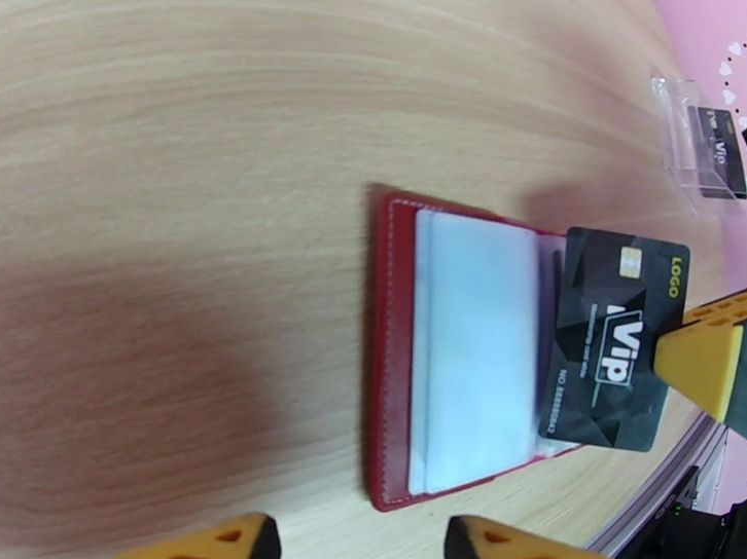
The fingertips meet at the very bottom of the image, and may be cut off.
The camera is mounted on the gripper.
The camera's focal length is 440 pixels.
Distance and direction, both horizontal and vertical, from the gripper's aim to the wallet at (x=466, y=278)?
About 3.5 centimetres right and 3.2 centimetres up.
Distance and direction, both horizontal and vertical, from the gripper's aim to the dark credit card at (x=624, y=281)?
About 10.0 centimetres right and 3.4 centimetres up.
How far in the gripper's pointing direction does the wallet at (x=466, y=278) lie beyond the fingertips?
7.3 centimetres in the pointing direction.
